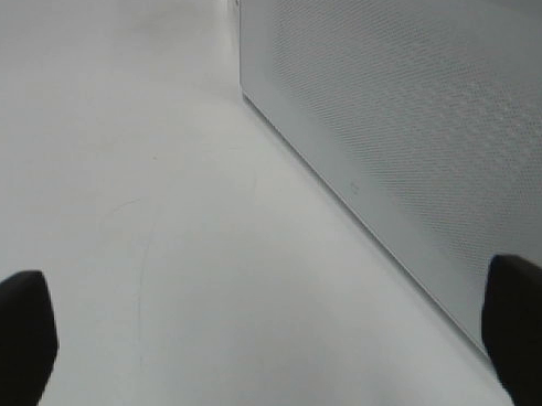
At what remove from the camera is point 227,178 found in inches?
19.23

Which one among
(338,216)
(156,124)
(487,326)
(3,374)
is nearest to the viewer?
(3,374)

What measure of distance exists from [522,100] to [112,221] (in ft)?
1.06

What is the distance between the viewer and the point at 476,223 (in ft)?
1.10

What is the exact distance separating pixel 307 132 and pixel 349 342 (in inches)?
7.11

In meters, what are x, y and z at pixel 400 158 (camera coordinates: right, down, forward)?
(0.088, -0.031, 0.372)

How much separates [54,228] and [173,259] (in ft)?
0.34

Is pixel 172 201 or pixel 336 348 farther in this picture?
pixel 172 201

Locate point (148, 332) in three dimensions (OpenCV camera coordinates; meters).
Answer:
(-0.087, 0.092, 0.393)

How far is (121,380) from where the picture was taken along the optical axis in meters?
0.37

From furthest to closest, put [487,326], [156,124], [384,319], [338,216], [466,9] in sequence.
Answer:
[156,124], [338,216], [384,319], [466,9], [487,326]

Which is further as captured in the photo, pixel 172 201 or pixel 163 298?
pixel 172 201

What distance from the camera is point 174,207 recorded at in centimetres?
46.5

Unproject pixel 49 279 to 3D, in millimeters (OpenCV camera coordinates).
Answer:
(-168, 58, 417)

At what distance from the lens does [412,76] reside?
329 millimetres

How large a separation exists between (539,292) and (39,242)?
41.1cm

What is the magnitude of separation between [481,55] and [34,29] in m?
0.53

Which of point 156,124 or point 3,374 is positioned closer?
point 3,374

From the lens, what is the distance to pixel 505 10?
10.12 inches

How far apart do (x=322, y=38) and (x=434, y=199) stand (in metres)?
0.14

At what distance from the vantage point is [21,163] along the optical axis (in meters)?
0.49

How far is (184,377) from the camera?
1.226 feet

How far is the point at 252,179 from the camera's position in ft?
1.60
